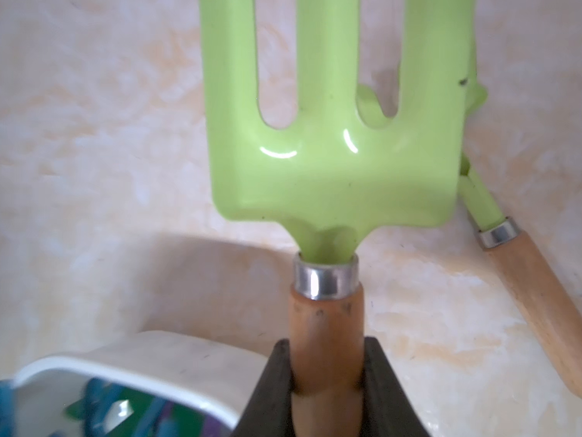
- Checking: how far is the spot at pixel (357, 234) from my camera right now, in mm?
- 69 mm
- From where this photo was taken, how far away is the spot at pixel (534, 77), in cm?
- 13.2 cm
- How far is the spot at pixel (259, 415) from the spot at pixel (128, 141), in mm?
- 218 mm
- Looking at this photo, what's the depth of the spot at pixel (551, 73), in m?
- 0.129 m
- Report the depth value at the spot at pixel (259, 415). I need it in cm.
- 6.4 cm
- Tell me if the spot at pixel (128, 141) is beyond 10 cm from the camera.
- yes
